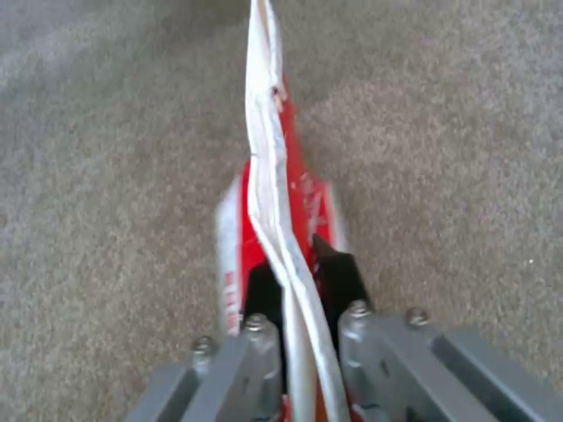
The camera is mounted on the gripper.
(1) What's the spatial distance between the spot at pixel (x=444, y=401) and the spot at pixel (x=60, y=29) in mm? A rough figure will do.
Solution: approximately 388 millimeters
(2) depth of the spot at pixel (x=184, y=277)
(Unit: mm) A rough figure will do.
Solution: approximately 168 millimeters
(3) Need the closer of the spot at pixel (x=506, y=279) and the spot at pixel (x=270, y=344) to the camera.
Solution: the spot at pixel (x=270, y=344)
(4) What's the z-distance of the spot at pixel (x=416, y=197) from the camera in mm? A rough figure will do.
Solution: approximately 169 millimeters
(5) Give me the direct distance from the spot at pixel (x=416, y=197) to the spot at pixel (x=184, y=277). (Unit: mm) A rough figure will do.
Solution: approximately 140 millimeters
